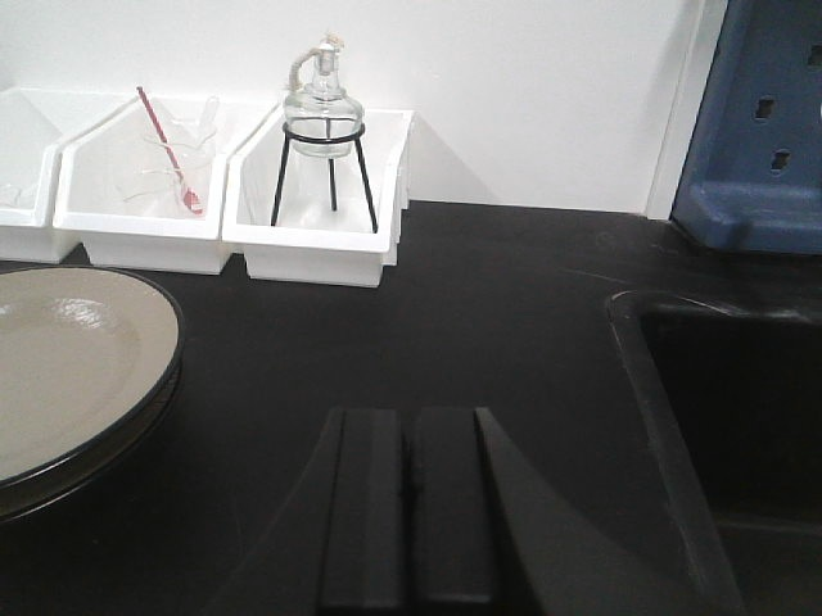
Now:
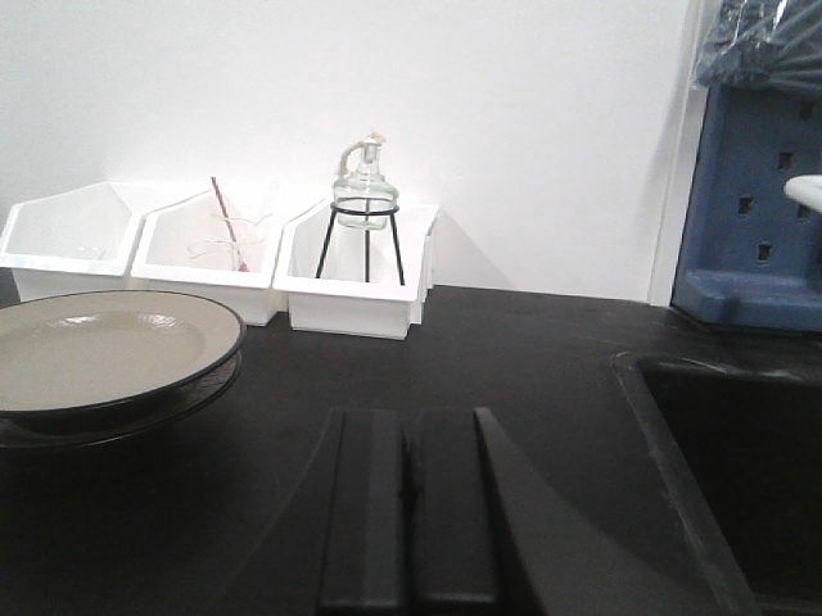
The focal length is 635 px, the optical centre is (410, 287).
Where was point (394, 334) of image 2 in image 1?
[366, 281]
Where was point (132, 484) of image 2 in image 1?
[72, 532]
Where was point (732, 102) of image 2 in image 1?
out of view
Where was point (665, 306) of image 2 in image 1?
[665, 219]
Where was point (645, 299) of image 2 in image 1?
[642, 211]
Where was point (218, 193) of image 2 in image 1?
[149, 106]
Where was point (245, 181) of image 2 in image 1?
[182, 84]
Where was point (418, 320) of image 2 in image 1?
[392, 260]
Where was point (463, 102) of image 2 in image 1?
out of view
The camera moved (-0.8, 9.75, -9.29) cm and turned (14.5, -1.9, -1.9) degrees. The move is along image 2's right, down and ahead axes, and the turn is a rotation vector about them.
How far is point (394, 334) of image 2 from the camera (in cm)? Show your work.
In image 1: (366, 281)
Lens distortion: small
Corrected for the turn = (366, 281) rotated by (-14.5, 1.9, 1.9) degrees = (384, 444)
Shift in y = 444 - 334 = 110 px
Pixels from centre = 444 - 287 = 157 px
Depth = (focal length * move down - pixels from centre * move ahead) / shift = (635 * 9.75 - 157 * (-9.29)) / 110 = (6191.25 - (-1458.53)) / 110 = 7649.78 / 110 = 69.5 cm
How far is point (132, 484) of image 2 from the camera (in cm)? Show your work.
In image 1: (72, 532)
Lens distortion: small
Corrected for the turn = (72, 532) rotated by (-14.5, 1.9, 1.9) degrees = (41, 721)
Shift in y = 721 - 484 = 237 px
Pixels from centre = 721 - 287 = 434 px
Depth = (focal length * move down - pixels from centre * move ahead) / shift = (635 * 9.75 - 434 * (-9.29)) / 237 = (6191.25 - (-4031.86)) / 237 = 10223.11 / 237 = 43.1 cm
